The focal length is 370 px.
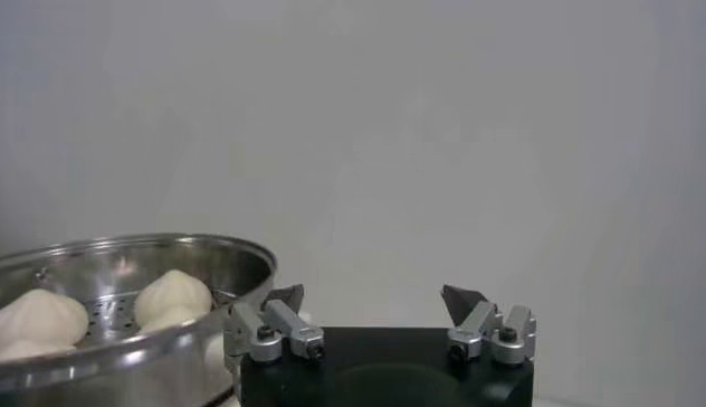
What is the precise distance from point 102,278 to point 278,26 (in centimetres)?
43.7

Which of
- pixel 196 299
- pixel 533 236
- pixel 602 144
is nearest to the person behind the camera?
pixel 196 299

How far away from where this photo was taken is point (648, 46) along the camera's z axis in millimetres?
416

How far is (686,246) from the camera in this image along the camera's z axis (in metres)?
0.426

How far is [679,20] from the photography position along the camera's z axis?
406 millimetres

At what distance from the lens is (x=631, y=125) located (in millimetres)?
429

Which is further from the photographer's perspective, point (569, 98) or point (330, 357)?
point (569, 98)

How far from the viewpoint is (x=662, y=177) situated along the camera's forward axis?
0.425 metres

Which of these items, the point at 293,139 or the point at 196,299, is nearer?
the point at 196,299

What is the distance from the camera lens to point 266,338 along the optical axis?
0.147 meters

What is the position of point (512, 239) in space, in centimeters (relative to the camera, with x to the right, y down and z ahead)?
(21.4, 4.9, 49.4)

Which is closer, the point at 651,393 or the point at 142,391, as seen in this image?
the point at 142,391

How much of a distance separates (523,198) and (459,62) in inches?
7.85

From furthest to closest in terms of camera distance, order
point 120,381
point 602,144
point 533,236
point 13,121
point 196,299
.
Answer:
point 13,121 → point 533,236 → point 602,144 → point 196,299 → point 120,381

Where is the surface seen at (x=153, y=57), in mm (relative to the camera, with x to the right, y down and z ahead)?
(-357, -261, 666)

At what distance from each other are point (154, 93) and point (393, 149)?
1.502 feet

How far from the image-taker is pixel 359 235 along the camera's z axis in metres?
0.573

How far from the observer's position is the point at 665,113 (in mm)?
416

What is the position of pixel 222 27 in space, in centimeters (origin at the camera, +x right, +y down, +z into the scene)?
(-21.6, -29.1, 61.8)

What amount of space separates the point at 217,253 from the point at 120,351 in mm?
225

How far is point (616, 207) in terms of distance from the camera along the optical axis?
0.446m

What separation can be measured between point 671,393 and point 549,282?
7.65 inches

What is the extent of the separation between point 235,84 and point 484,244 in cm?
46.8
